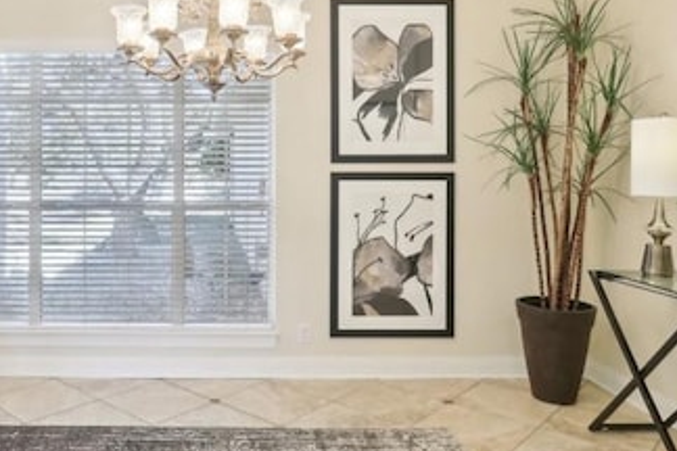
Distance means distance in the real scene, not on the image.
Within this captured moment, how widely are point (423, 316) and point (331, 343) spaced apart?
0.60 meters

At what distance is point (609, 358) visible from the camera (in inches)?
161

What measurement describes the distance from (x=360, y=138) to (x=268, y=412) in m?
1.70

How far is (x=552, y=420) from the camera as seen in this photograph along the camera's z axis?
358 cm

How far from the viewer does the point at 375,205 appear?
3876 millimetres

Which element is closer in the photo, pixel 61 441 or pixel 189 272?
pixel 61 441

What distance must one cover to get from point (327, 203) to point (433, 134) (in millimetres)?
788

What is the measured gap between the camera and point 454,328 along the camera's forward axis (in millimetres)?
4075

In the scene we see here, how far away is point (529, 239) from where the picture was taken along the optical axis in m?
4.10

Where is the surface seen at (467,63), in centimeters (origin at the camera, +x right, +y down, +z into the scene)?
(77, -102, 388)

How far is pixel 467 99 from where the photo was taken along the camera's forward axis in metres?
3.91

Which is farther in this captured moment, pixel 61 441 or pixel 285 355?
pixel 285 355

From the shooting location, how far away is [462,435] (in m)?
3.29

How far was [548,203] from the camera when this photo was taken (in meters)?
4.02

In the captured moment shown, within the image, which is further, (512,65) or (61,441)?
(512,65)

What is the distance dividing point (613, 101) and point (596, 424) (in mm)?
1658

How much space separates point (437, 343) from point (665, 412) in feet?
3.79

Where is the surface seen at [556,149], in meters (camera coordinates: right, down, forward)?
(1.31, -0.50, 4.05)

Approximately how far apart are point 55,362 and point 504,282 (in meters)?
2.87

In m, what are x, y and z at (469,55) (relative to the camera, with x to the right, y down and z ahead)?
(0.78, -1.07, 3.88)

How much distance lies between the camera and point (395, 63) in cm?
379
